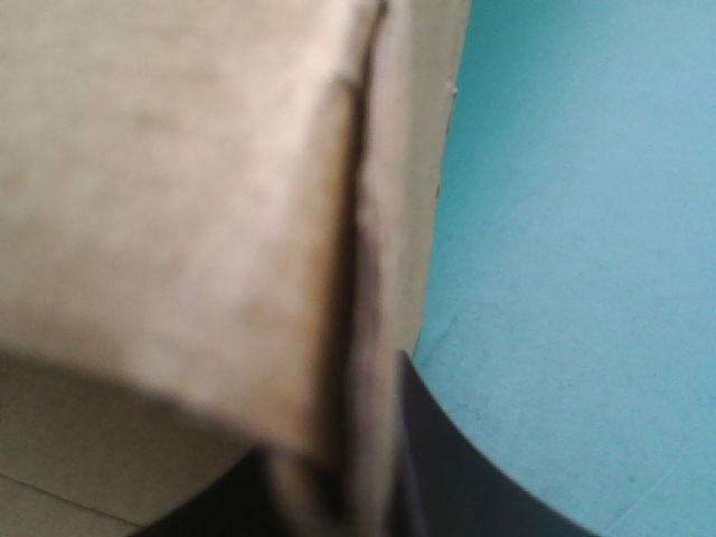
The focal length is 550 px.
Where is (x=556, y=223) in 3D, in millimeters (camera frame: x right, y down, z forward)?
(89, -9, 246)

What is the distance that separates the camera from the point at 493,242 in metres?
0.243

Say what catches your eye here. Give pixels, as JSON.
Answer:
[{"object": "box", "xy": [169, 223]}]

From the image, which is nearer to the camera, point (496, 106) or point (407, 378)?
point (407, 378)

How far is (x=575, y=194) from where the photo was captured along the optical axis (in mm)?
253

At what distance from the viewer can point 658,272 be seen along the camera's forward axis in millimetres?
231

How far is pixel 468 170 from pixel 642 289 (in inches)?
3.56

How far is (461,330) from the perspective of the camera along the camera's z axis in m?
0.223

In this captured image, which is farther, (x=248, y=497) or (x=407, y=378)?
(x=407, y=378)

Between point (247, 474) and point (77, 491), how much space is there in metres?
0.142

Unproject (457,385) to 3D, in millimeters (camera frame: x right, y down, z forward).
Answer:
(38, 55, 212)

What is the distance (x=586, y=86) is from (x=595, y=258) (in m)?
0.101

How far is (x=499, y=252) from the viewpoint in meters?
0.240

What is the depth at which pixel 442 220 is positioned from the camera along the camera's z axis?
25.0 cm

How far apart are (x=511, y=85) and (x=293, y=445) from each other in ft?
0.830

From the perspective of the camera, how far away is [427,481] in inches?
2.81

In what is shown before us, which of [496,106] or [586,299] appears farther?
[496,106]

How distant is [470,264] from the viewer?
0.781 ft
